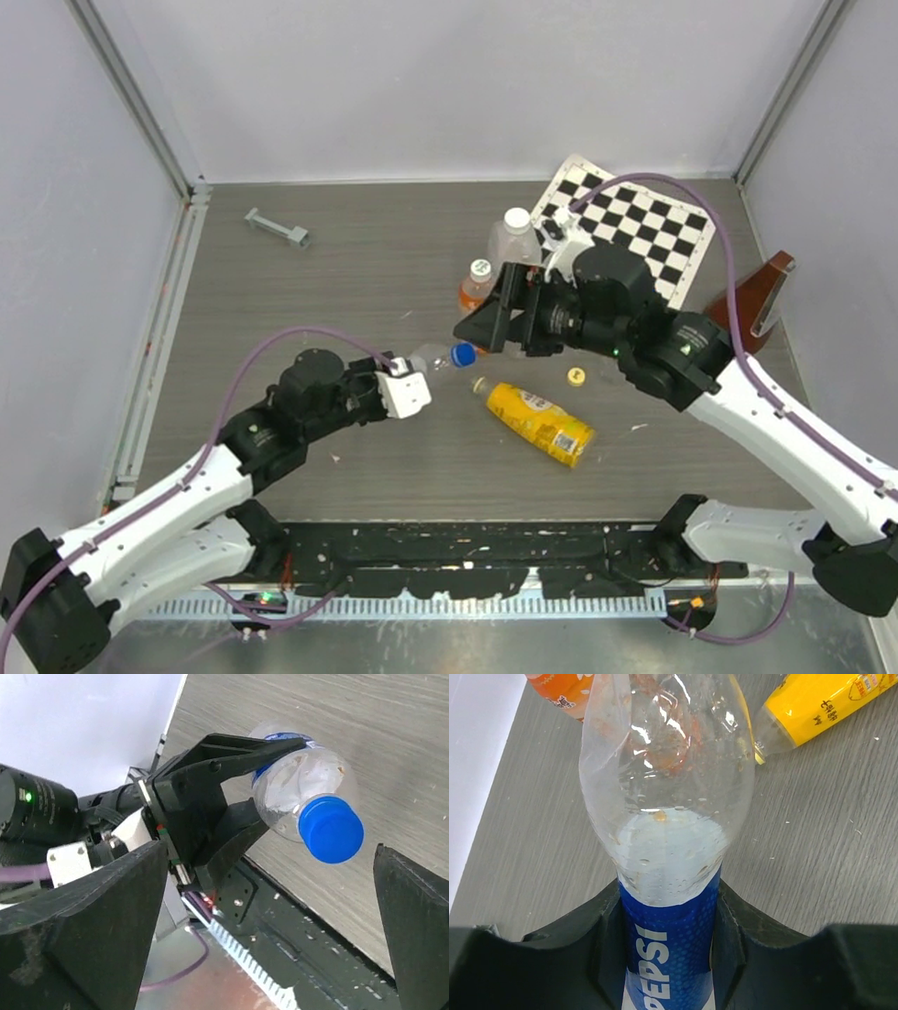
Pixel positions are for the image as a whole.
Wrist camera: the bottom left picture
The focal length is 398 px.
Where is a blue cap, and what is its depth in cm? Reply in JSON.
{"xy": [331, 830], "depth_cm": 19.4}
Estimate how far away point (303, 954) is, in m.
0.488
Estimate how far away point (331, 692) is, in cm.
48.8
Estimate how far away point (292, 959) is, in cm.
49.7
